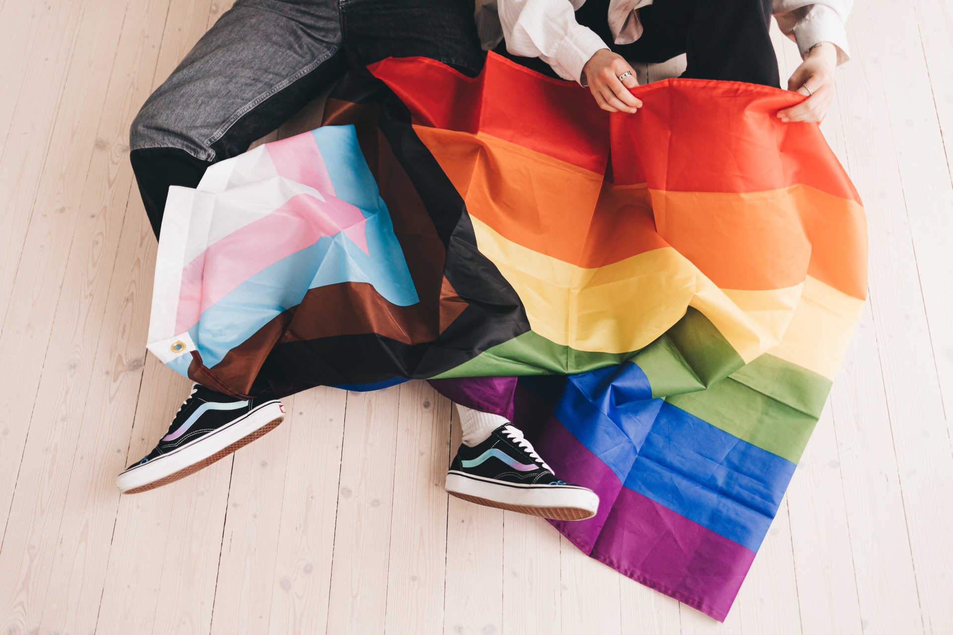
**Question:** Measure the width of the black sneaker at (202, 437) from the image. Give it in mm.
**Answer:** 98 mm.

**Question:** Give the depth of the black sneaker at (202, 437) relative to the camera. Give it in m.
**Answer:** 0.987 m.

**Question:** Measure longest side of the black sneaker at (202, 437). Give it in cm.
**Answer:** 27.0 cm.

